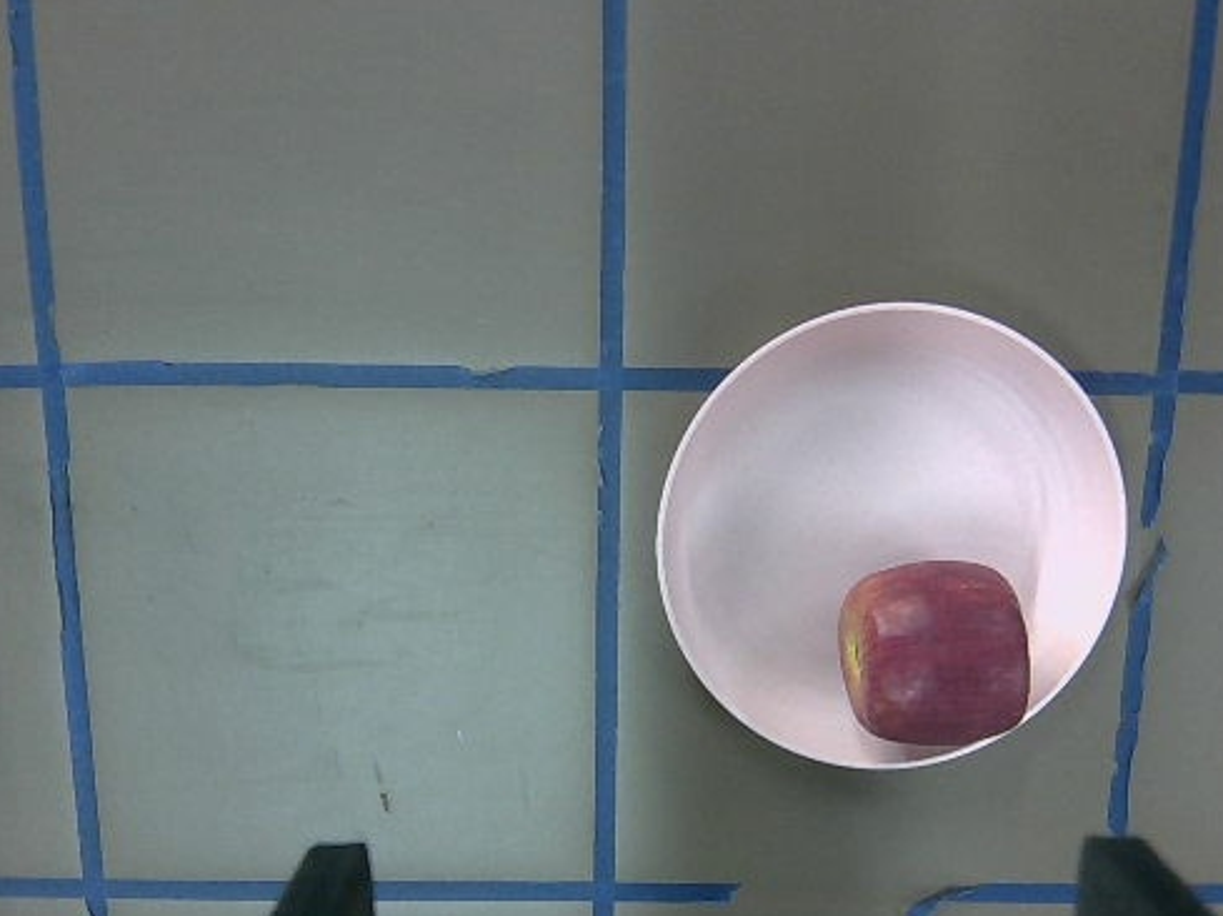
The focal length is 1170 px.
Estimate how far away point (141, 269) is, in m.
0.485
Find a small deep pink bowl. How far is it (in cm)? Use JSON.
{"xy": [894, 434], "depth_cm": 49.9}
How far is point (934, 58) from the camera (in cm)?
47.2
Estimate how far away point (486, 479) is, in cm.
50.5
